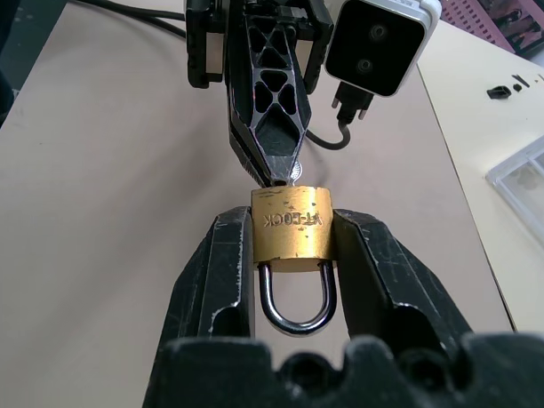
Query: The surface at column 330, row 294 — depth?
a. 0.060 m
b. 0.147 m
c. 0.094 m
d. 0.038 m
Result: c
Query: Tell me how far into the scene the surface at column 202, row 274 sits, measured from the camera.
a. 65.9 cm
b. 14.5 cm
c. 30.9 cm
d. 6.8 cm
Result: d
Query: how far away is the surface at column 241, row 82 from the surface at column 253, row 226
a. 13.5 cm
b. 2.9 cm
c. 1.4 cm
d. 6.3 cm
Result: d
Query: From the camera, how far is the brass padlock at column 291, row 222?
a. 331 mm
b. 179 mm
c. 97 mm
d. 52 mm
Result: c
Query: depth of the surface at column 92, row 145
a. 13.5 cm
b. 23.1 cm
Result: b
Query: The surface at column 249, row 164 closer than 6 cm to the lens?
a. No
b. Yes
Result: a
